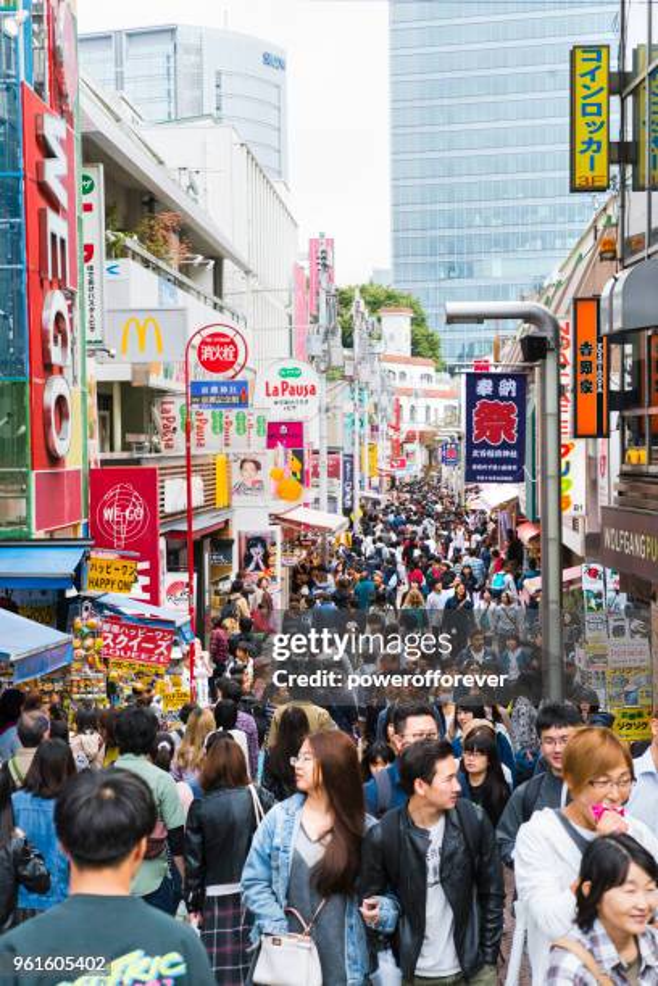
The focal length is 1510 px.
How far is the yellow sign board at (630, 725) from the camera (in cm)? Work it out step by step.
Endpoints: (613, 725), (649, 725)
True size ≈ 26.6 cm
Apparent size = 649 − 613 = 36 px
Distance = focal length × true size / apparent size = 1510 × 26.6 / 36 = 1115.7 cm
